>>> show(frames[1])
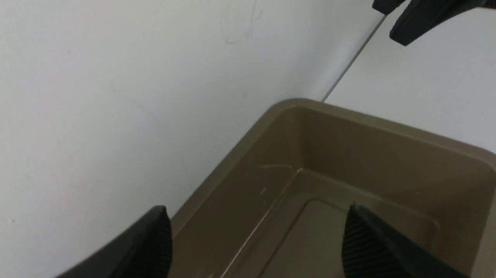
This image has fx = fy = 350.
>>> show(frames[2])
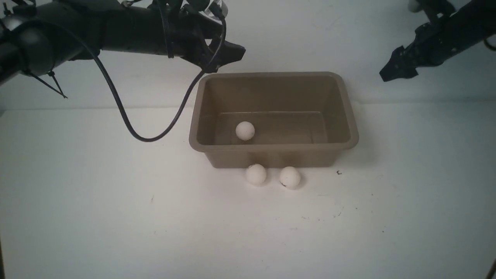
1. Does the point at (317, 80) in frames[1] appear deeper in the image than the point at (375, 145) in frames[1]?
yes
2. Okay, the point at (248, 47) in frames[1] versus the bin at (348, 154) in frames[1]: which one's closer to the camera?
point at (248, 47) in frames[1]
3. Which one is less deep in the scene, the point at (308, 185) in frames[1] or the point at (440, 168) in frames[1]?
point at (440, 168) in frames[1]
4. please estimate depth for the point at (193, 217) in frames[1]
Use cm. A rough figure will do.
29
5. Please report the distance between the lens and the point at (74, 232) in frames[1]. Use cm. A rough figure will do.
20
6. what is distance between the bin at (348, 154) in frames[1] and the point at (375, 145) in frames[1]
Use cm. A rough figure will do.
3
